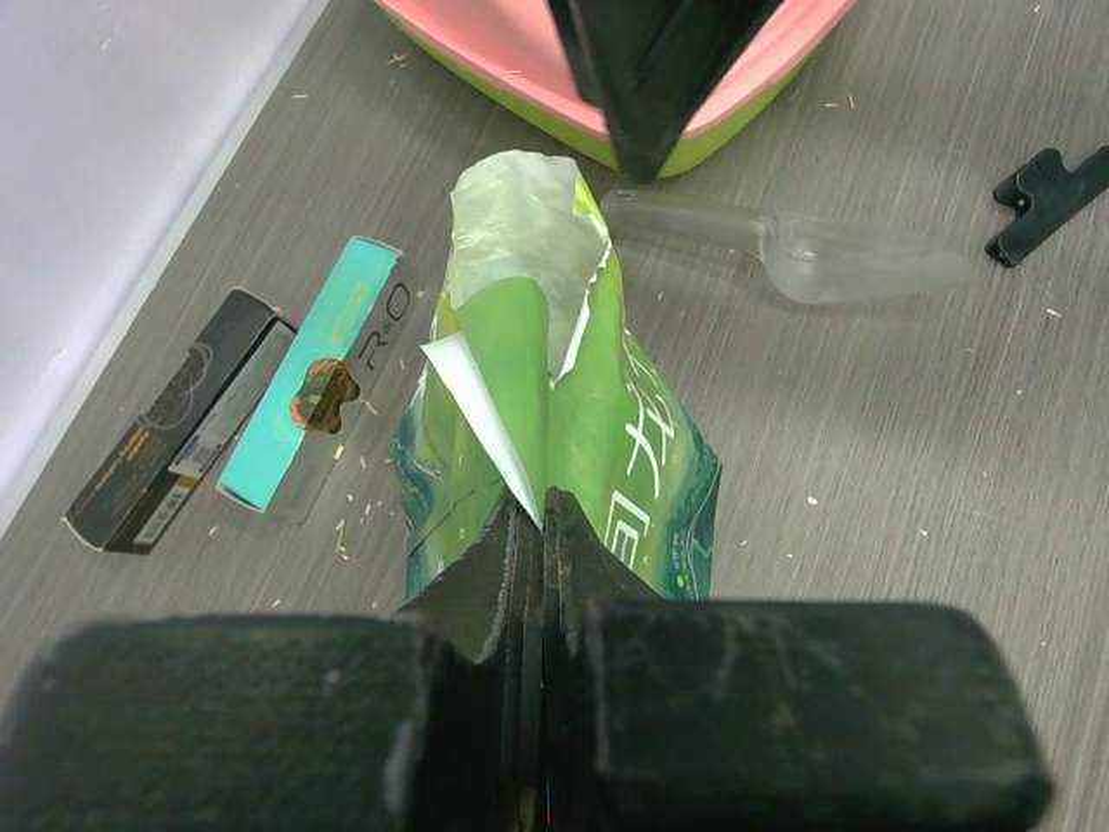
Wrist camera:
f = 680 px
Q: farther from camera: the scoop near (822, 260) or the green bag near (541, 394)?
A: scoop
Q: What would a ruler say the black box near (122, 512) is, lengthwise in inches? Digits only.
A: 7.3
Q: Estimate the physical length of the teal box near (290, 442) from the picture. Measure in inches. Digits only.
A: 7.3
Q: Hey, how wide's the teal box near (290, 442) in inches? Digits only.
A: 2.2
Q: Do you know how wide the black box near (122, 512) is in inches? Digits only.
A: 2.0
